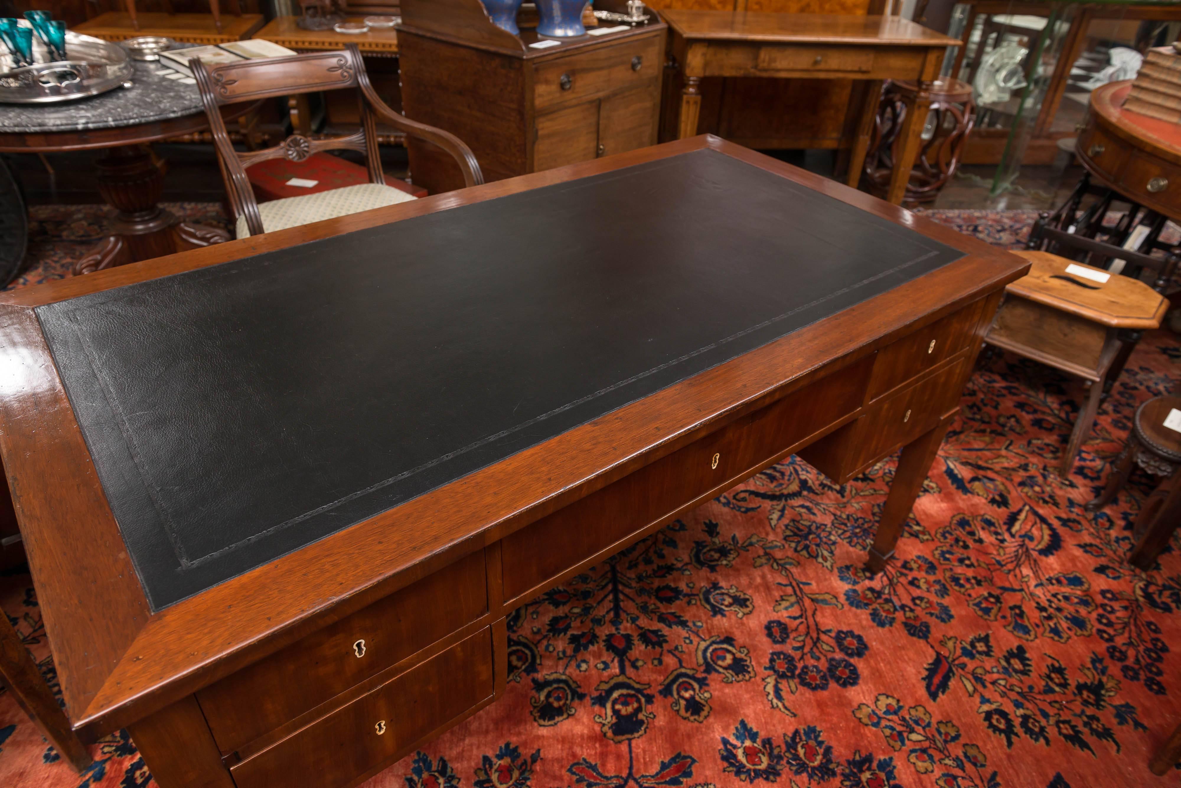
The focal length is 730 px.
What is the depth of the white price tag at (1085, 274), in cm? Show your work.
Edge pixels: (1066, 267), (1109, 279)
Actual size ~ 15.4 cm
Size in the image = sqrt((1109 - 1066)**2 + (279 - 267)**2) = 45 px
Distance from the camera = focal length * actual size / size in the image = 730 * 15.4 / 45 = 249.8 cm
